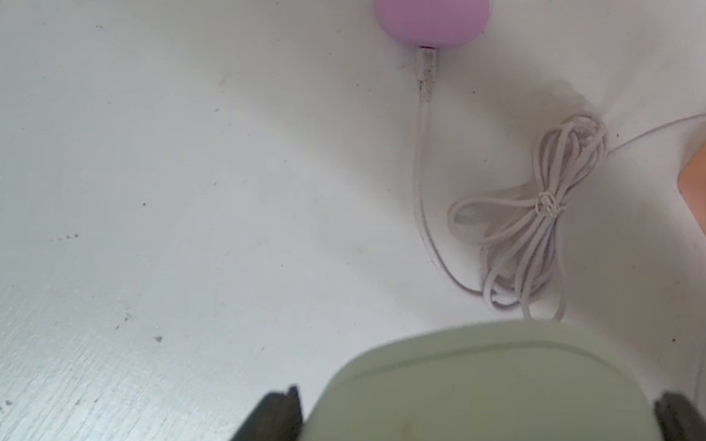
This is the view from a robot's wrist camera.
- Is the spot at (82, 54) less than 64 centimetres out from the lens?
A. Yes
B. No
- A.
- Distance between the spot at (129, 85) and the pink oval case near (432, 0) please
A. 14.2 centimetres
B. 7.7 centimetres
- A.
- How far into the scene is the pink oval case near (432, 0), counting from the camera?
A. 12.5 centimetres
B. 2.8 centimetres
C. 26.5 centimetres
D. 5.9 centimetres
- C.
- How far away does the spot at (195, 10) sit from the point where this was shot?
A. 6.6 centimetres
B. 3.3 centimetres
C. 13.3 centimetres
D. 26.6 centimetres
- D.
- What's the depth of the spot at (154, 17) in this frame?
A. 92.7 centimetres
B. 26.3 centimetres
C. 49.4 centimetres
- B.
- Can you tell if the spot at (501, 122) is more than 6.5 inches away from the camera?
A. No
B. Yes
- B.
